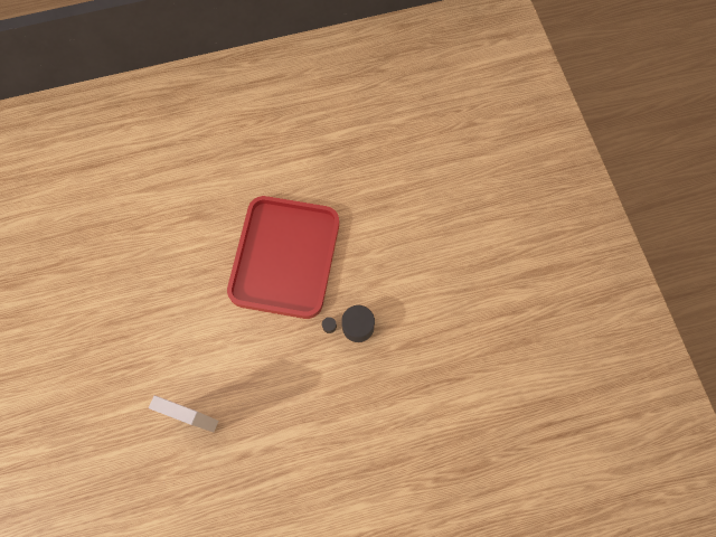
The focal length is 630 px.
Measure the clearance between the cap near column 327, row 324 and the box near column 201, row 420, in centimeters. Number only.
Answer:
19.0
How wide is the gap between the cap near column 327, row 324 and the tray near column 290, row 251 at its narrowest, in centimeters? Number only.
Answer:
1.4
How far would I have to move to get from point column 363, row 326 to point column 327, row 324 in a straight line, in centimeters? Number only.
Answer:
5.5
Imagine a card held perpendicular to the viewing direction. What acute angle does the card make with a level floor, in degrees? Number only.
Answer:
19
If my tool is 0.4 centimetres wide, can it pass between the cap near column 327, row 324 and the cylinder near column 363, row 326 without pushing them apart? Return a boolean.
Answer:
true
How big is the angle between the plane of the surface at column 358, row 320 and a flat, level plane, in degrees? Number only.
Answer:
0
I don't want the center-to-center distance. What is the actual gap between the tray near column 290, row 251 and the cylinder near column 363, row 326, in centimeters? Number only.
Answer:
3.6
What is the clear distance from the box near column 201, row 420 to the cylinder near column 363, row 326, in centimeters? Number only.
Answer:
21.0
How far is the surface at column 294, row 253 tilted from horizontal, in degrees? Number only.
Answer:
0
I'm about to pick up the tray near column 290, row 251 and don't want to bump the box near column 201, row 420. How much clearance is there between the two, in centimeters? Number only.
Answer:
15.9
